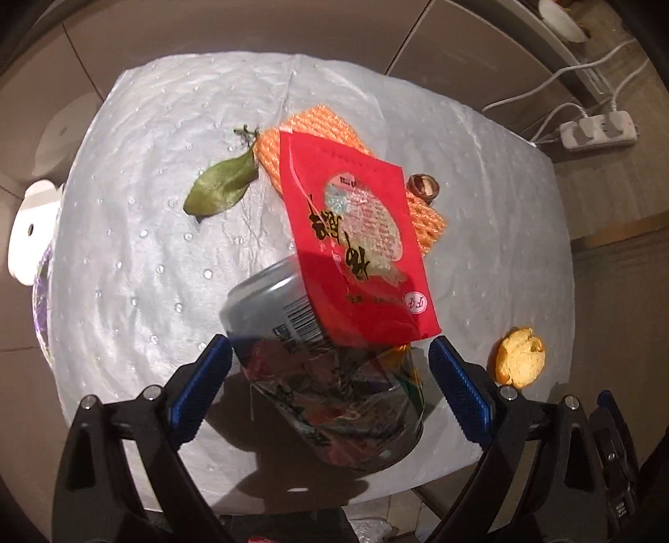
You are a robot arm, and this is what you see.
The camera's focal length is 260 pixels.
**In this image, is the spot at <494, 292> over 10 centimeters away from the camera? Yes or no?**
yes

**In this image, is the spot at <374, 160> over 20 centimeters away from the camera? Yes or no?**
no

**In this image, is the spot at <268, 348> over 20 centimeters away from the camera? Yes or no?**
no

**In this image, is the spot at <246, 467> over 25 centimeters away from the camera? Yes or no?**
no

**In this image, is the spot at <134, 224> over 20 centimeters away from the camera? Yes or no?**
no

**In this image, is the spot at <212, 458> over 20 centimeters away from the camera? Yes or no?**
no

